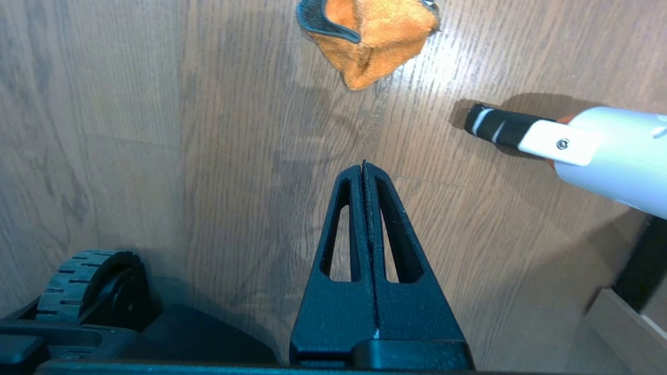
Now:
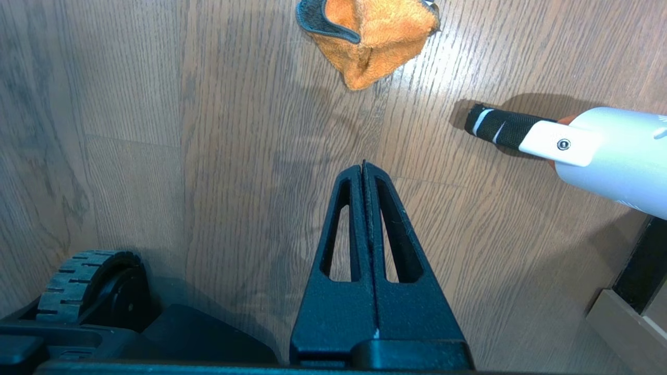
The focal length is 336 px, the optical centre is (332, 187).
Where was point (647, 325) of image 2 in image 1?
[646, 325]
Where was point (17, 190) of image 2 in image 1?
[17, 190]
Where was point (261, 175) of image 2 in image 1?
[261, 175]
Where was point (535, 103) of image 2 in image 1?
[535, 103]
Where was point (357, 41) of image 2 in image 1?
[357, 41]
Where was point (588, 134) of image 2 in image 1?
[587, 133]
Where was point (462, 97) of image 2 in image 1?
[462, 96]
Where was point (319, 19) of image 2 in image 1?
[319, 19]
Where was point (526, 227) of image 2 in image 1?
[525, 226]
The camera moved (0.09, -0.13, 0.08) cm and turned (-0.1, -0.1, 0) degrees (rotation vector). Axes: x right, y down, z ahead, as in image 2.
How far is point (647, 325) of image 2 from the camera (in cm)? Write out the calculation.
Match in image 1: (646, 325)
Lens distortion: too large to triangulate
Estimated depth ≈ 43.5 cm
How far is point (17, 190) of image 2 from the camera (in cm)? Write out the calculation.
Match in image 1: (17, 190)
Lens distortion: small
Without the rotation = (17, 190) rotated by (0.1, 0.1, 0) degrees = (18, 189)
Shift in x = 18 - 17 = 1 px, too small to triangulate
Estimated depth ≈ 47.0 cm
